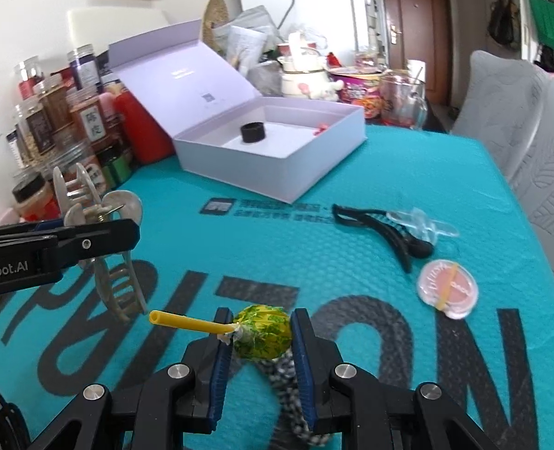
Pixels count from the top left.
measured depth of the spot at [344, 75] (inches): 21
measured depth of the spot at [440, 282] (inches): 8
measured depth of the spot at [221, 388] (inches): 3
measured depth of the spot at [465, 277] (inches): 8
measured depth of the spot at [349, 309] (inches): 8
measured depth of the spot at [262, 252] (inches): 11
